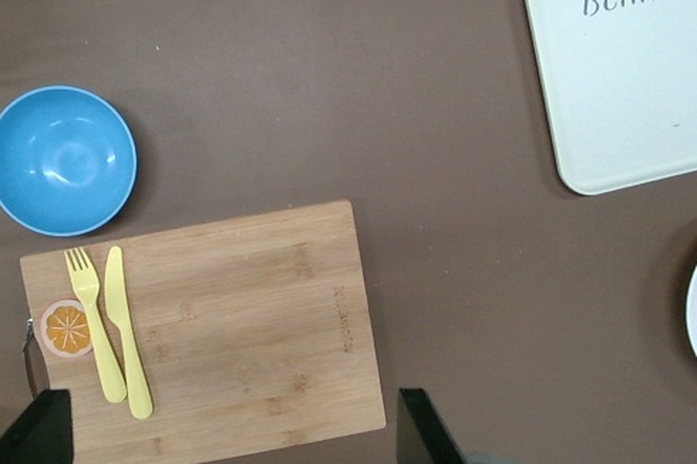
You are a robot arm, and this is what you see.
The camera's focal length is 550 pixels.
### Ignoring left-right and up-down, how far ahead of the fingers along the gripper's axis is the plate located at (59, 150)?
37.2 centimeters

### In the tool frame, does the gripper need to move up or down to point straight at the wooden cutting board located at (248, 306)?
down

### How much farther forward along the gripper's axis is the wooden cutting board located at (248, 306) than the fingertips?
37.5 centimeters

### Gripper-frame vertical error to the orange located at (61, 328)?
down 10.2 centimeters

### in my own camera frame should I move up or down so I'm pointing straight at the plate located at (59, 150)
up

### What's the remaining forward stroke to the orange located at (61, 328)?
36.3 centimeters

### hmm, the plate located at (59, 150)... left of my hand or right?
left

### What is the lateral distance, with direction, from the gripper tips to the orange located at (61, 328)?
left 19.4 centimeters

